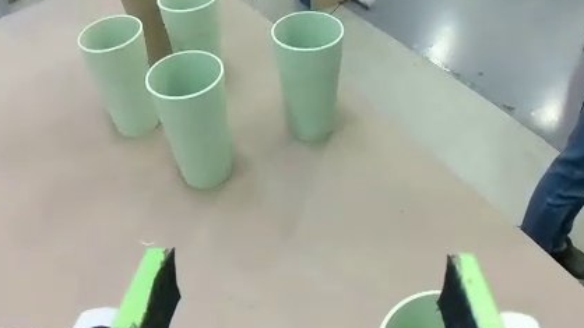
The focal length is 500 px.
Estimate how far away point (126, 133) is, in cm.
71.5
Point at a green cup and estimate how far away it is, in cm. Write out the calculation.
Position in the image: (315, 28)
Endpoints: (307, 11), (307, 140)
Size in pixels = 140 - 11 = 129 px
Physical size ≈ 17.2 cm
Depth = focal length · physical size / size in pixels = 500 · 17.2 / 129 = 66.7 cm
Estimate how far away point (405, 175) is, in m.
0.626
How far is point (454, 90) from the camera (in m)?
2.112
